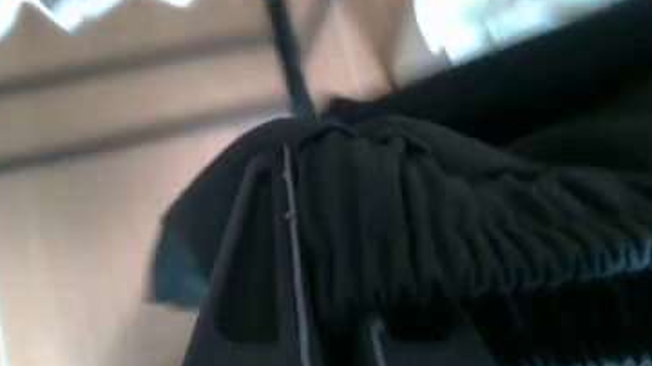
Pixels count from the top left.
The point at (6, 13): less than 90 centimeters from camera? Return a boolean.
False
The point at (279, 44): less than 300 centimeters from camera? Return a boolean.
True
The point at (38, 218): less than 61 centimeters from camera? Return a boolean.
False
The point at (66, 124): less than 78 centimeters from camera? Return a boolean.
False
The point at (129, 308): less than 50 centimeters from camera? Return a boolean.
False
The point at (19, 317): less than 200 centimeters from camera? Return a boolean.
True
